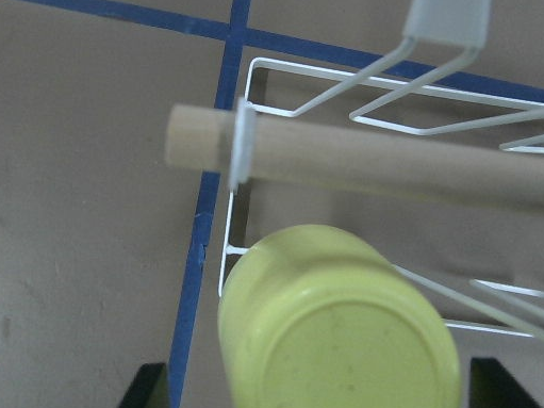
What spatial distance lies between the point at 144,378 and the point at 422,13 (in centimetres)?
12.0

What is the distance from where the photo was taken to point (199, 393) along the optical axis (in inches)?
10.77

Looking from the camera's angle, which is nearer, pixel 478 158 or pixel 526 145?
pixel 478 158

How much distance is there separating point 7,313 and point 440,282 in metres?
0.24

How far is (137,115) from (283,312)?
7.33 inches

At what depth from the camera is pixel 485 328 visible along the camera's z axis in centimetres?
27.8

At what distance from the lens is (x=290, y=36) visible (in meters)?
0.28

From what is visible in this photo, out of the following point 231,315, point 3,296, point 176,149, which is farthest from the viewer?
point 3,296

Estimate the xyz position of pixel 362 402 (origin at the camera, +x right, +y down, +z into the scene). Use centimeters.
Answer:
(2.2, 4.7, 11.9)

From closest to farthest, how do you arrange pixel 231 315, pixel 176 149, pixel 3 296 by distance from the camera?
pixel 176 149
pixel 231 315
pixel 3 296

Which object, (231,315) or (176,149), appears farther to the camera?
(231,315)

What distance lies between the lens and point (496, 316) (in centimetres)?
28.1

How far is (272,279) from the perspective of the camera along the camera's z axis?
0.14 m

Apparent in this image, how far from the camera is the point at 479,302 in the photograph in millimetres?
281

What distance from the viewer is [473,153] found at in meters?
0.11

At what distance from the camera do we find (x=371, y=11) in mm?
280

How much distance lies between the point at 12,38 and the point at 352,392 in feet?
0.84

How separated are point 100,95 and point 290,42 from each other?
0.357 ft

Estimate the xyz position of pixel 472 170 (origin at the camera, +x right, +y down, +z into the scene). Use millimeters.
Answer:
(43, -7, 105)

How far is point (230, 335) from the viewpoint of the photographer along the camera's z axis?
139mm

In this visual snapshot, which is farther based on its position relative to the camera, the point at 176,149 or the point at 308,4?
the point at 308,4

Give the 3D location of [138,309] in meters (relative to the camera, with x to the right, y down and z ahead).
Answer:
(-0.072, 0.057, 0.272)

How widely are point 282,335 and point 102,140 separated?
7.52 inches
